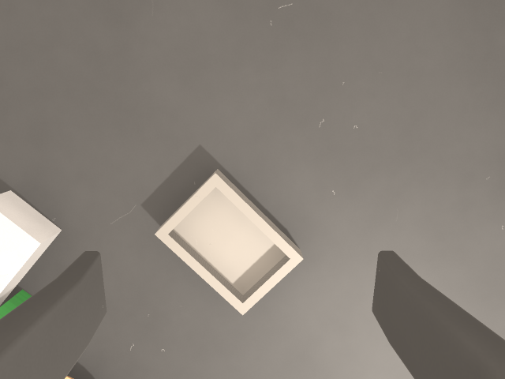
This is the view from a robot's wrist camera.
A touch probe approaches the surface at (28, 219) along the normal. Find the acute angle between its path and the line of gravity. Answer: 90°
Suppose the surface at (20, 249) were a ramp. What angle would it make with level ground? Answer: 0°
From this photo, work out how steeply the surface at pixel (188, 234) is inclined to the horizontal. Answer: 0°
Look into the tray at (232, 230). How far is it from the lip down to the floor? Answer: 13 mm
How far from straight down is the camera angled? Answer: 11°
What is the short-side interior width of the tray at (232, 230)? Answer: 49 mm
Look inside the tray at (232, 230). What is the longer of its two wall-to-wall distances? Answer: 75 mm
